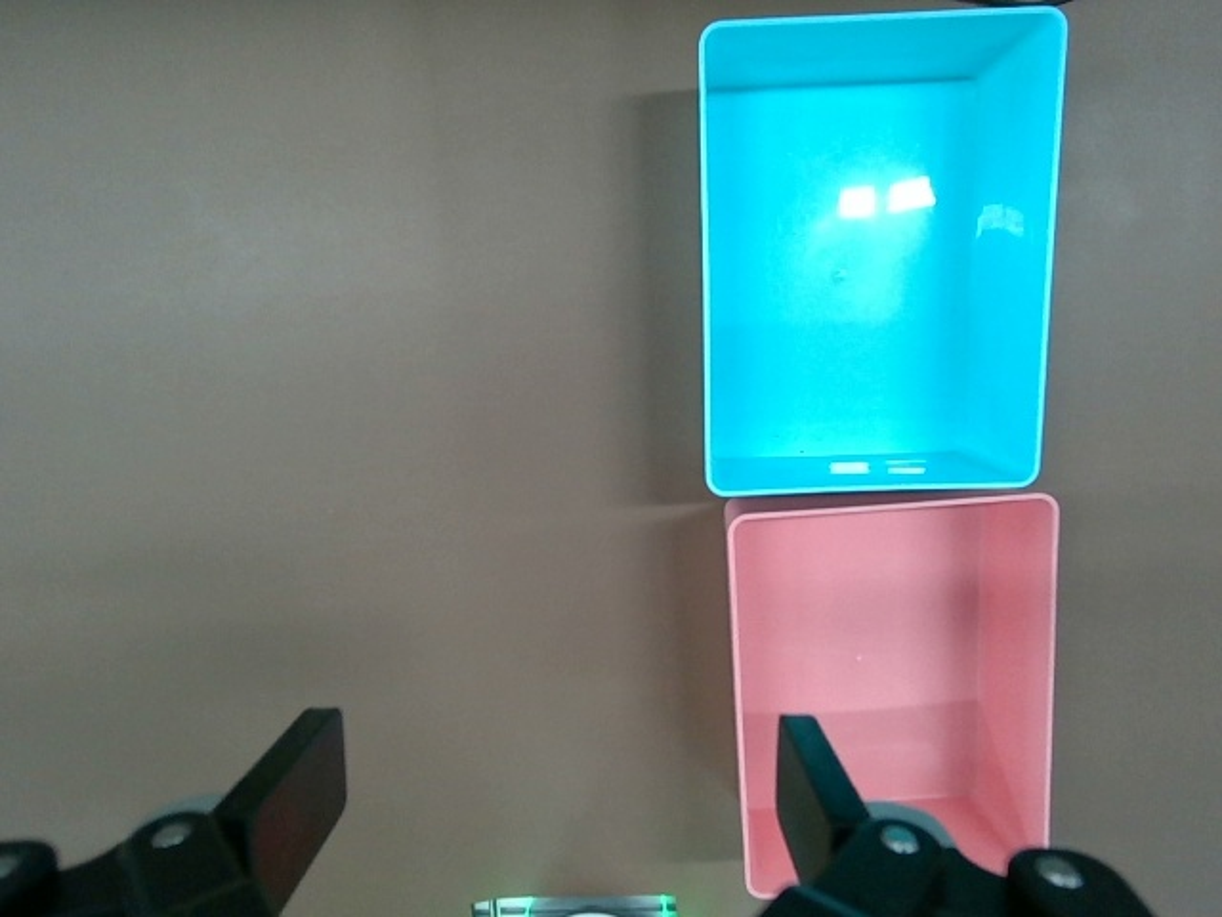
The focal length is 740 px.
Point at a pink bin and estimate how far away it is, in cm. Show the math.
Location: (898, 621)
Endpoints: (737, 699), (1051, 688)
Apparent span = sqrt((1051 - 737)^2 + (699 - 688)^2) = 314 px
Physical span ≈ 24.9 cm
Depth = focal length * physical span / apparent span = 740 * 24.9 / 314 = 58.7 cm
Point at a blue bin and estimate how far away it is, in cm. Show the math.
Location: (881, 148)
Endpoints: (704, 254), (1052, 249)
Apparent span = sqrt((1052 - 704)^2 + (254 - 249)^2) = 348 px
Physical span ≈ 24.9 cm
Depth = focal length * physical span / apparent span = 740 * 24.9 / 348 = 52.9 cm
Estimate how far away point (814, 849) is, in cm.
12.0
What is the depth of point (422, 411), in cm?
62.7
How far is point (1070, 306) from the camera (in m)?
0.600
